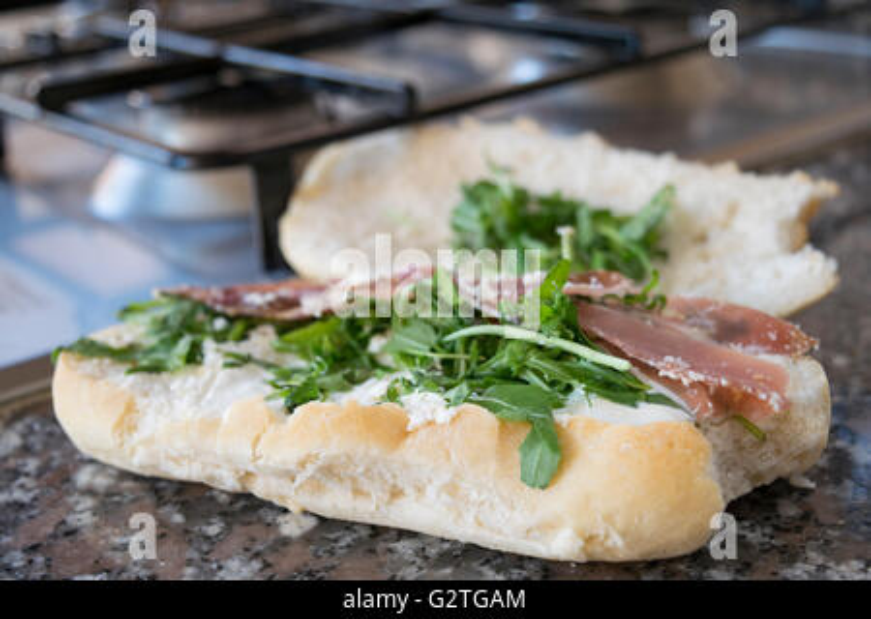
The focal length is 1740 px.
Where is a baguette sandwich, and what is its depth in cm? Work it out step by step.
Pixel: (488, 364)
Edges: (59, 399), (813, 341)
Span in the image = √((813 − 59)² + (399 − 341)²) = 756 px
Real span ≈ 20.5 cm
Depth = focal length × real span ÷ span in the image = 1740 × 20.5 ÷ 756 = 47.2 cm
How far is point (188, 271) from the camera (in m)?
0.646
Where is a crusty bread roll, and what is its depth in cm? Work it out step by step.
Pixel: (438, 459)
Edges: (60, 418), (810, 465)
Span in the image = √((810 − 60)² + (465 − 418)²) = 751 px
Real span ≈ 19.8 cm
Depth = focal length × real span ÷ span in the image = 1740 × 19.8 ÷ 751 = 45.9 cm
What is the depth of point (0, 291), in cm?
63.2
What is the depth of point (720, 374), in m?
0.460
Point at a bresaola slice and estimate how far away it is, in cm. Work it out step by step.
Pixel: (688, 356)
Edges: (577, 306), (786, 401)
Span in the image = √((786 − 577)² + (401 − 306)²) = 230 px
Real span ≈ 6.1 cm
Depth = focal length × real span ÷ span in the image = 1740 × 6.1 ÷ 230 = 46.1 cm
